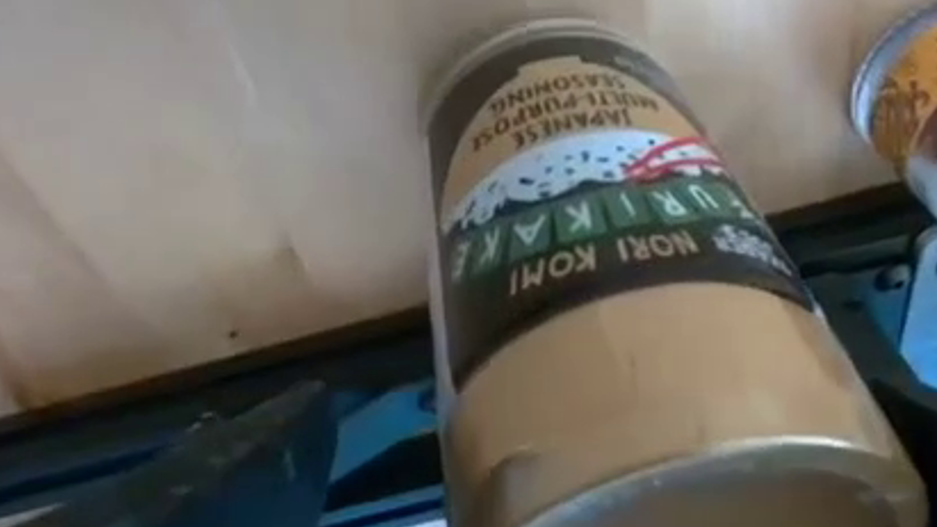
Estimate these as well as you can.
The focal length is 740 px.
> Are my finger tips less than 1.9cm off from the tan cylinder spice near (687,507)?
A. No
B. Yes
A. No
